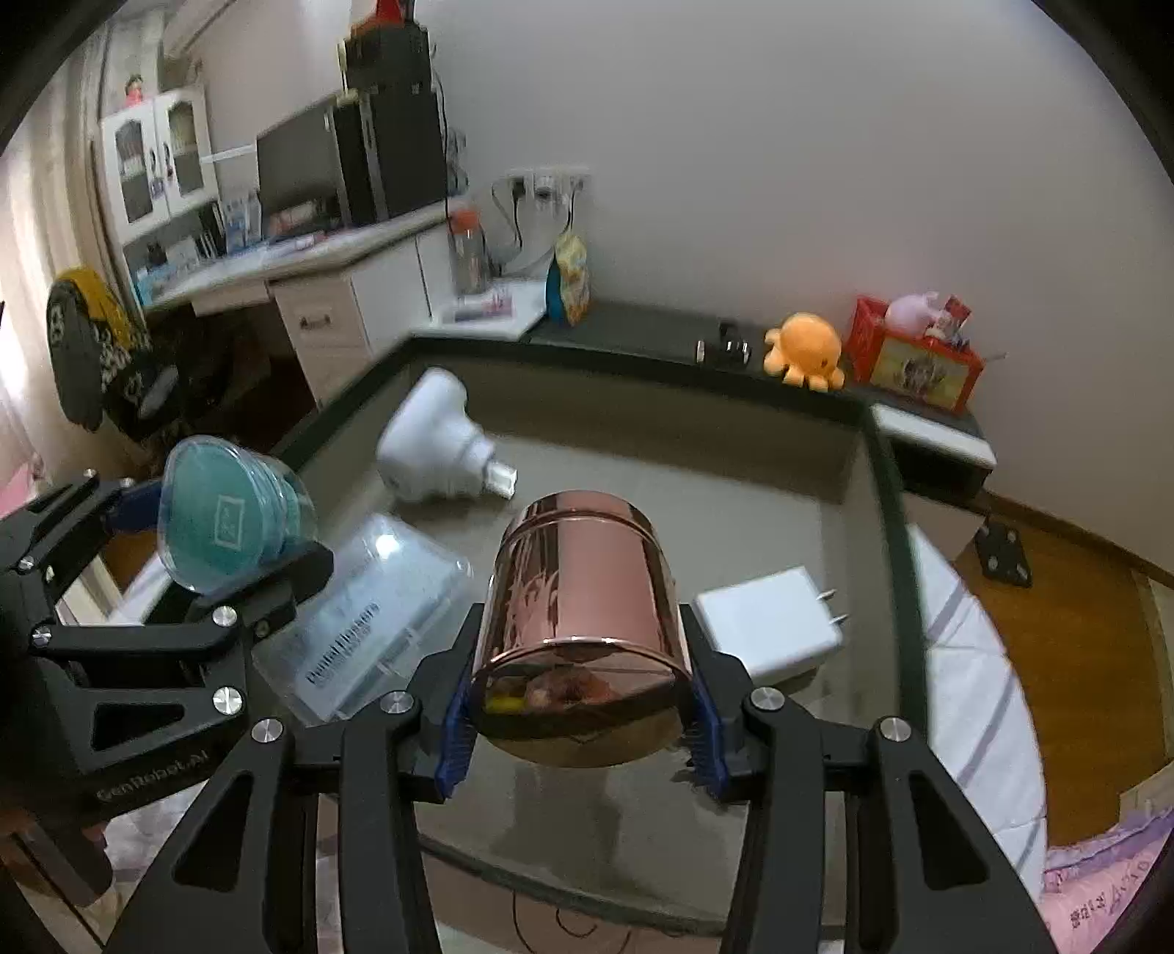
**If the dark-rimmed tray at (892, 514) were shoved to the right across the picture, would it head toward the edge or the middle?**
The edge.

**Would the NumPy slice img[:, img.shape[1] // 2:] include the white charger at (771, 628)?**
Yes.

**Which wording, closer to or farther from, turns 'the bottle at (470, 250) is ___ the lens than the white charger at (771, 628)' into an incorrect statement?**
Closer to.

